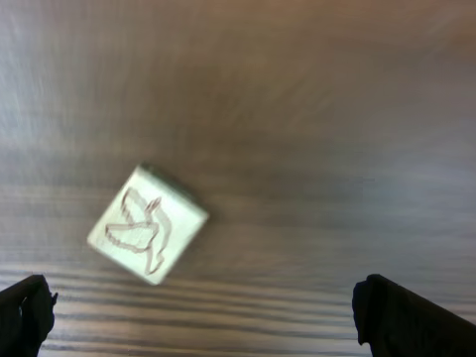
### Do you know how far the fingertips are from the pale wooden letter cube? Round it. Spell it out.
Three centimetres

